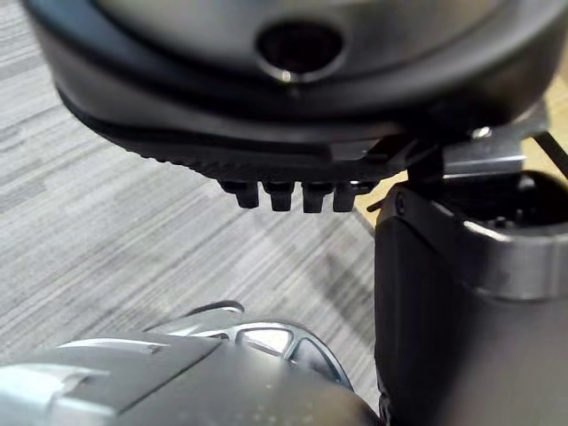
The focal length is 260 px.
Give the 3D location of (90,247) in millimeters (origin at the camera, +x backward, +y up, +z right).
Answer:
(-524, -38, -409)

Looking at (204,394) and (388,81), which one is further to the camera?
(204,394)

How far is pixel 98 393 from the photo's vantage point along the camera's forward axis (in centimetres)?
6.1

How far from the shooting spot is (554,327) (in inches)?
1.46

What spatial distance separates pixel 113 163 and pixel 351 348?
67.7 centimetres

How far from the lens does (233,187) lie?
11.2 centimetres

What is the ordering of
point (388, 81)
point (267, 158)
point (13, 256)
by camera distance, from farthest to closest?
point (13, 256), point (267, 158), point (388, 81)

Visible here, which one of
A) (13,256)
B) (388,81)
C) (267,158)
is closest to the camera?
(388,81)

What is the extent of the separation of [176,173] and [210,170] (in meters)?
0.575

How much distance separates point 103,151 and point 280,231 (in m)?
0.416

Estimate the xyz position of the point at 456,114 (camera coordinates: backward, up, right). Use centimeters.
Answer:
(-4.6, 2.0, 2.8)

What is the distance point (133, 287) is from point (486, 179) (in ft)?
2.028

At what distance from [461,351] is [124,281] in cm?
62.0

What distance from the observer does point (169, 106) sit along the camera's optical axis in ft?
0.159

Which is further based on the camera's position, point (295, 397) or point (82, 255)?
point (82, 255)

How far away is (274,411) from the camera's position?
0.196ft

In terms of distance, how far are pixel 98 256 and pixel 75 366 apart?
56.0 cm

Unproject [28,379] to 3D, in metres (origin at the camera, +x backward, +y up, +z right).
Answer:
(-0.065, -0.038, -0.067)

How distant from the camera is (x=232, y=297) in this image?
0.576 m

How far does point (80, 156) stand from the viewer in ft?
1.796

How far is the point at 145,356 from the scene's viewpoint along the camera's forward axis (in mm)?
81

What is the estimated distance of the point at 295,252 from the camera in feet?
2.072

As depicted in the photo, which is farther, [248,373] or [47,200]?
[47,200]
